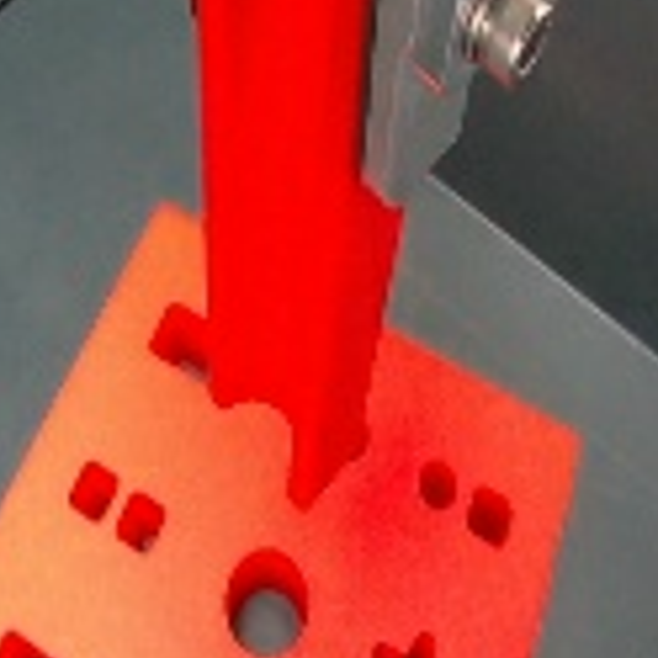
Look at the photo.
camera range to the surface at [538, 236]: 48.9 centimetres
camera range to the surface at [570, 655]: 41.7 centimetres
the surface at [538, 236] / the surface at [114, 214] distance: 25.0 centimetres
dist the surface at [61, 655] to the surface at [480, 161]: 30.0 centimetres
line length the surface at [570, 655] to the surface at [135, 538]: 21.1 centimetres
